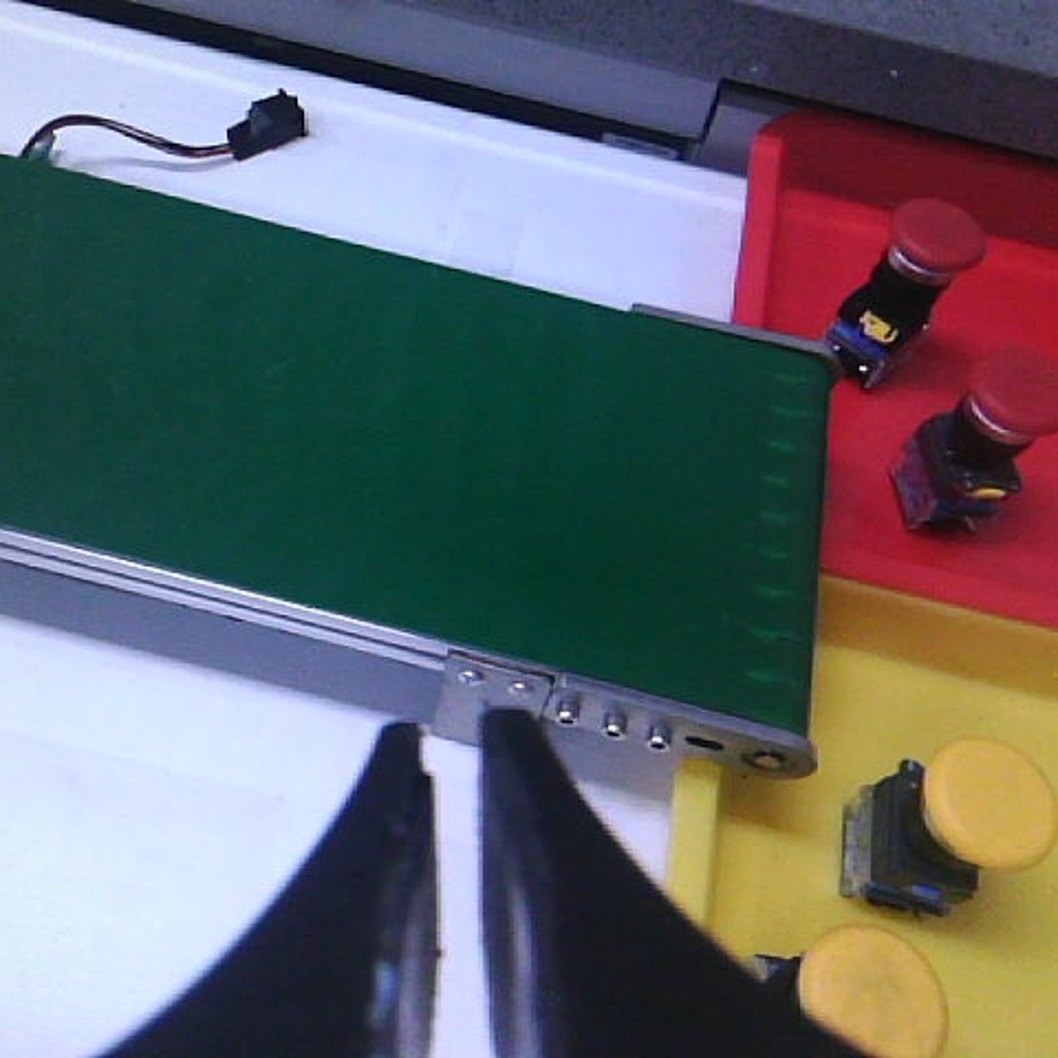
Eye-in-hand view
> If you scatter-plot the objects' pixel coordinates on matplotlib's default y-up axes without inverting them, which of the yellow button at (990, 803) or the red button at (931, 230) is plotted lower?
The red button.
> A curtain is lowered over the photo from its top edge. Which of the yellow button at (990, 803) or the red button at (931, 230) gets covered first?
The red button.
